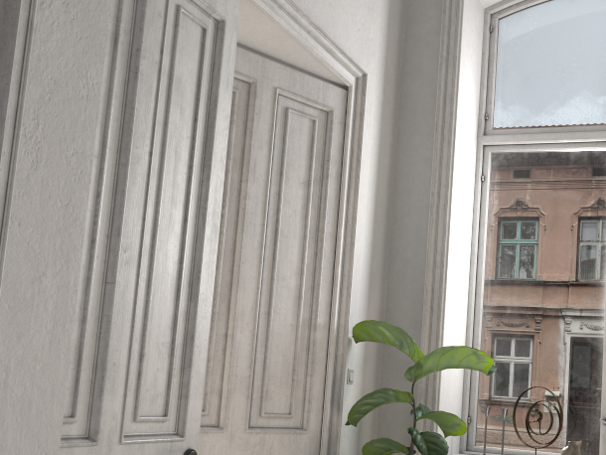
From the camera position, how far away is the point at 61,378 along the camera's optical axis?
2.64 metres

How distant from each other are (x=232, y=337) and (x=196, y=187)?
2.91 feet

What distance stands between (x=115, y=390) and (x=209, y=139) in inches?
41.1

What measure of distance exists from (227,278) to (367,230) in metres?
1.06

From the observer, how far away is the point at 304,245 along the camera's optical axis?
4319mm

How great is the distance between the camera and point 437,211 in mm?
4984

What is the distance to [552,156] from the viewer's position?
17.3 ft

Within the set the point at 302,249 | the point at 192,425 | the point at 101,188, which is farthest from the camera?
the point at 302,249

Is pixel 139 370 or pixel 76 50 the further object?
pixel 139 370

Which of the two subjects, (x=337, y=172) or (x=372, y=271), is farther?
(x=372, y=271)

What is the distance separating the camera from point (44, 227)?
102 inches

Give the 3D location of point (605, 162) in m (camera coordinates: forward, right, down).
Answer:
(5.13, 1.80, -0.39)

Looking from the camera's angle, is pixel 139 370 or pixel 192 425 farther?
pixel 192 425

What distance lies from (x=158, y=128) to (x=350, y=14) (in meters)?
1.78

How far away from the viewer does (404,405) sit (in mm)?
4851

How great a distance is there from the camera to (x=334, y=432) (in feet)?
14.2

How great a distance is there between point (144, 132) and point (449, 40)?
2.65 m

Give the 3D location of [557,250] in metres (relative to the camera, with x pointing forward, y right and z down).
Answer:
(5.15, 1.52, 0.14)

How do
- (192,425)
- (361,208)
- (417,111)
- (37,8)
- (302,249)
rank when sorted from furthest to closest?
(417,111)
(361,208)
(302,249)
(192,425)
(37,8)

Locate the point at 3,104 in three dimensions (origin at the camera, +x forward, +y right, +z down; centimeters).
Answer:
(240, -78, -32)

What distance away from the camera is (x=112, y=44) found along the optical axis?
2.93 m

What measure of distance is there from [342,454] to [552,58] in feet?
9.02

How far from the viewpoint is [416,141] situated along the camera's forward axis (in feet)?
16.8
